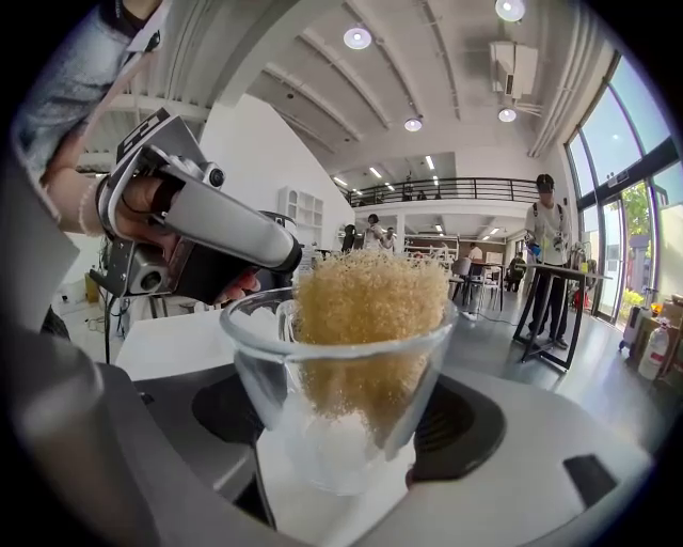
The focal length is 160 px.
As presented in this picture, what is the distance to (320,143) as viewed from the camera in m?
5.930

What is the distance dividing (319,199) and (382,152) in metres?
4.554

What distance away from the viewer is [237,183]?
2.015 m

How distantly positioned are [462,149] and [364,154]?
3.875 m

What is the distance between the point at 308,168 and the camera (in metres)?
3.122

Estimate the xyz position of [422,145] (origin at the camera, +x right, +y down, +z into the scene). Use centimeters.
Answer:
(295.0, -490.2, 466.9)

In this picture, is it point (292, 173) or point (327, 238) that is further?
point (327, 238)

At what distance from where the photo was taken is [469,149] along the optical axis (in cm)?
385.7

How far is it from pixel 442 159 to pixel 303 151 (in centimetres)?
560.1

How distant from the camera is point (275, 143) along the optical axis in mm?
2405

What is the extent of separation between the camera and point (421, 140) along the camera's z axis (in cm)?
461.2

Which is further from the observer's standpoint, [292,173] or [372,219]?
[372,219]

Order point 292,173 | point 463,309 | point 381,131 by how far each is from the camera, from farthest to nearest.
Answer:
1. point 381,131
2. point 292,173
3. point 463,309

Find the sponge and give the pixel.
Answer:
(368, 299)

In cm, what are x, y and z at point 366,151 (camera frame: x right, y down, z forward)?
(100.9, -536.8, 580.5)

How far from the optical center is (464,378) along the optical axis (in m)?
0.783

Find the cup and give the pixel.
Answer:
[256, 363]

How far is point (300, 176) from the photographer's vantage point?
2.992 m

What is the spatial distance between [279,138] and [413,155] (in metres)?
5.006
